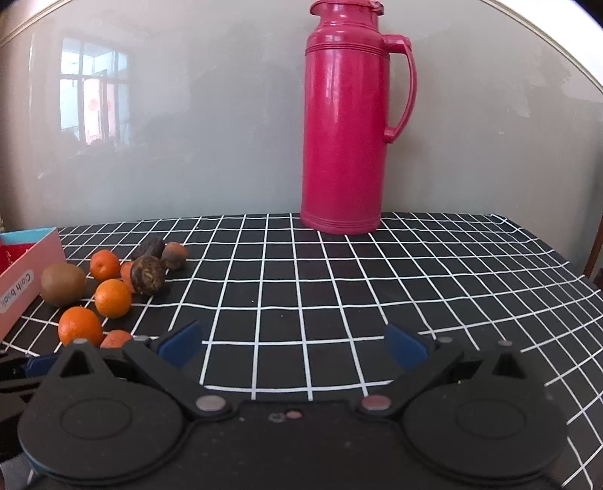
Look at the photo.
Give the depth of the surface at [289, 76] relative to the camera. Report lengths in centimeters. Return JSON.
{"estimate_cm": 40.2}
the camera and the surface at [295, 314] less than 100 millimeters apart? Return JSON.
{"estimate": false}
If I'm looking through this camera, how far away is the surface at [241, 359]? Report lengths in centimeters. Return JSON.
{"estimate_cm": 20.2}
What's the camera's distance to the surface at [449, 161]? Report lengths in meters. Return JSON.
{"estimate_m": 0.483}
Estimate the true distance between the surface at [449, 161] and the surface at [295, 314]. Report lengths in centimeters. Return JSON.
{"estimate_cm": 45.9}
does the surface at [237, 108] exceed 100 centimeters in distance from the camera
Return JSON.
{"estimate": false}
